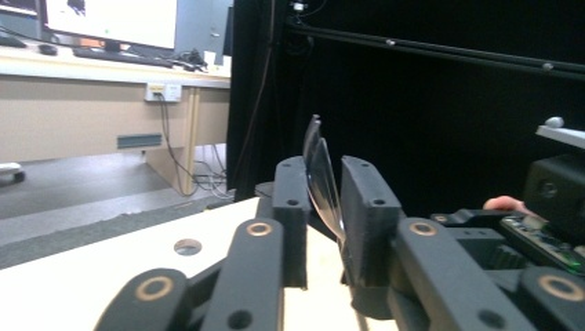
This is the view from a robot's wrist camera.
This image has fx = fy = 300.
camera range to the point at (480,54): 974 mm
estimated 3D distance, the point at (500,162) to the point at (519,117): 149 mm
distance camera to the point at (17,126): 1130 mm
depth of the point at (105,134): 1355 mm
